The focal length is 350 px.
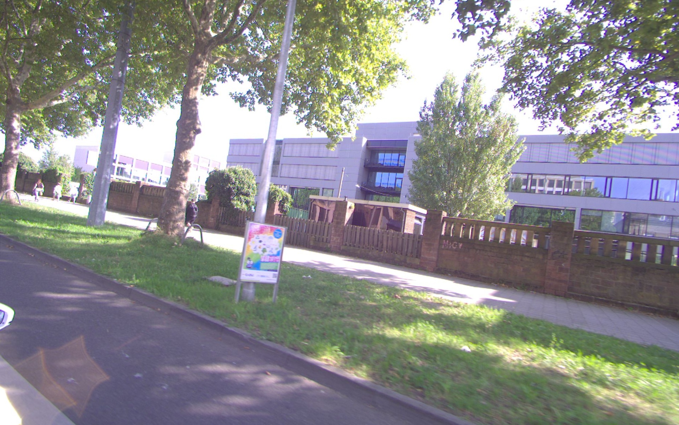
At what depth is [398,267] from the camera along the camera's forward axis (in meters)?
14.7

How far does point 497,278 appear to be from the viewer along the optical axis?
13.5 metres

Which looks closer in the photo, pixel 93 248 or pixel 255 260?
pixel 255 260

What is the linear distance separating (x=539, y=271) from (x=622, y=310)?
2.60 meters

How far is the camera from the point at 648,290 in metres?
11.3

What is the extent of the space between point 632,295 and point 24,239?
17173 mm

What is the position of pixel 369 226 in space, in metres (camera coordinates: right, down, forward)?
(1.43, 0.20, 17.96)

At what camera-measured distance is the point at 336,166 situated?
58945 millimetres

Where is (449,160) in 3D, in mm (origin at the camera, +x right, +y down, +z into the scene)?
(7975, -4330, 25602)

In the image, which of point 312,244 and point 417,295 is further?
point 312,244

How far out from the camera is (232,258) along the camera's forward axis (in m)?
9.71

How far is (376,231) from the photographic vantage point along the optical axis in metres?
16.3

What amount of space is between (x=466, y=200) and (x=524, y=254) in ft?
37.9

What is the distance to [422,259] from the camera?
15.1 meters

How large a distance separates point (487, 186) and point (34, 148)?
160 ft

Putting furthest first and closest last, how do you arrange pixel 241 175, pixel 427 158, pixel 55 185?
pixel 55 185
pixel 427 158
pixel 241 175

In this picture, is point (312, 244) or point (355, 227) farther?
point (312, 244)

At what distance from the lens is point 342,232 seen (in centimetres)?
1725

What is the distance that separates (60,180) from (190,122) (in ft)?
108

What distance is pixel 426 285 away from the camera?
10568mm

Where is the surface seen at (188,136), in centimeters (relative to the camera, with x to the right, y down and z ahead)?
(-463, -248, 1061)

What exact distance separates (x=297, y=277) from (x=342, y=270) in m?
3.02

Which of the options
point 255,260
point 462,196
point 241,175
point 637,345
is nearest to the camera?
point 255,260
